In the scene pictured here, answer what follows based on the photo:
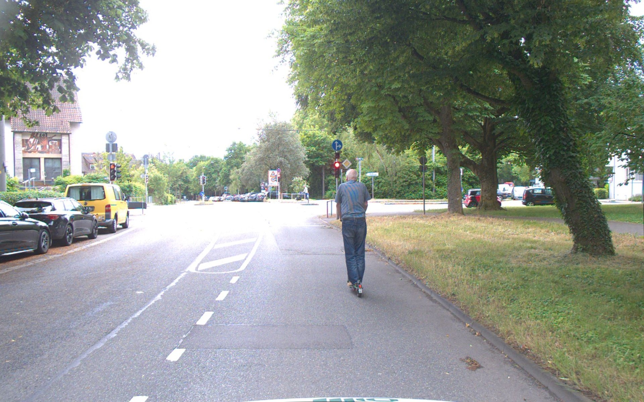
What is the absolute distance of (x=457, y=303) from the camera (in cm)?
745

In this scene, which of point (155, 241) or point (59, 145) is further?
point (59, 145)

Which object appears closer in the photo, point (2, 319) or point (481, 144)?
point (2, 319)

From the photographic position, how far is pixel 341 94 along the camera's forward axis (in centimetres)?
2892

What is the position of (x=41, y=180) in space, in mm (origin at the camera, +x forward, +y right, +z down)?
(57966, -30606, -1758)

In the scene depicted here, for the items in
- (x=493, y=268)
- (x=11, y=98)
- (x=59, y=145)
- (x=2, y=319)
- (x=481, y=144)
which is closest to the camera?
(x=2, y=319)

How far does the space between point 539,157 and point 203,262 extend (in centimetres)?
737

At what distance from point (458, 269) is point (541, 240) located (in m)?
4.45

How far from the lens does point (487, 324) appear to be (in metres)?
6.21

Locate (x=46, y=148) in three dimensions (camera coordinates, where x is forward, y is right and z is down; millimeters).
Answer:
(57916, -30069, -4981)

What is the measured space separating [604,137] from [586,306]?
1.94 metres

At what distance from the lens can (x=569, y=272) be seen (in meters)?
8.19

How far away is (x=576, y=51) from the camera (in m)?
7.93

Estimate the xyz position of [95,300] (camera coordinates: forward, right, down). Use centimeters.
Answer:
(775, -332, 141)

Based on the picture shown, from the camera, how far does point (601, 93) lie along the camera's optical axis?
24.0m

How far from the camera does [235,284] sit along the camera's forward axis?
30.4ft

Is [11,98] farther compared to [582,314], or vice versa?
[11,98]

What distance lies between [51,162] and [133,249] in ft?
162

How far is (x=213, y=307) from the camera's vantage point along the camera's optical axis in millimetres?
7378

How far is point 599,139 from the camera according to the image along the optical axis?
653cm

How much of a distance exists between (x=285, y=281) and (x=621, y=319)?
5488mm

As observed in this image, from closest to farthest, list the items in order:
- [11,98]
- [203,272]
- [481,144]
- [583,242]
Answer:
[583,242] → [203,272] → [11,98] → [481,144]

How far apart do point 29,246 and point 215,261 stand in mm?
5402
